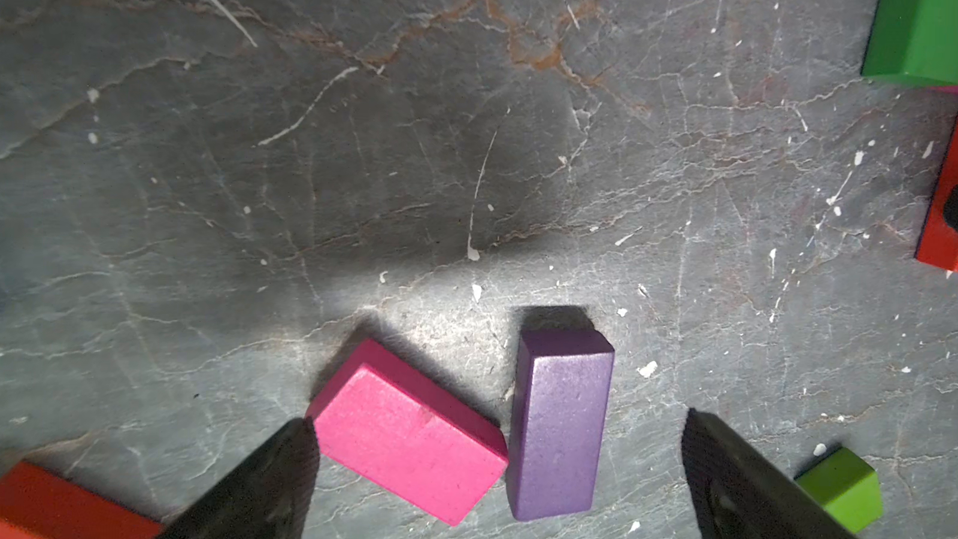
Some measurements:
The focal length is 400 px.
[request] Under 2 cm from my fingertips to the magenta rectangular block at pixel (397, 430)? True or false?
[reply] False
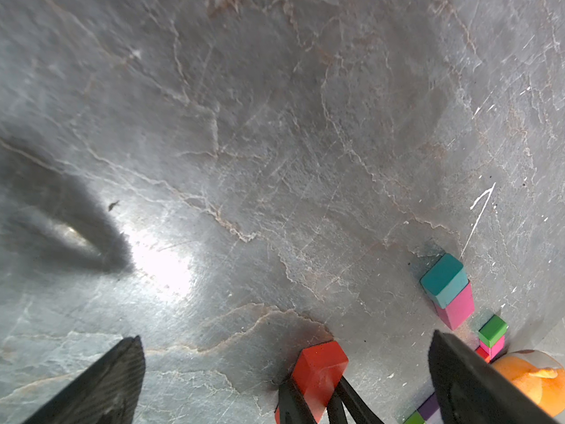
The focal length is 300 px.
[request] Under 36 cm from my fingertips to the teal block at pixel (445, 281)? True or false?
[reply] True
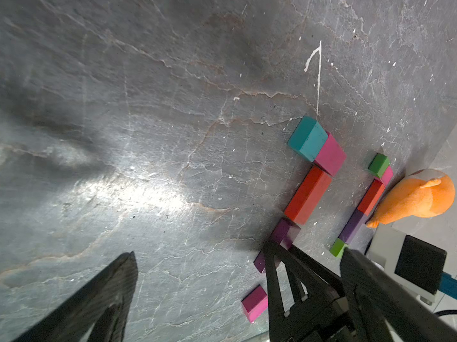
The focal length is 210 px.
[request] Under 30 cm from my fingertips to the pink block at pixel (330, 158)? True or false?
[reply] True
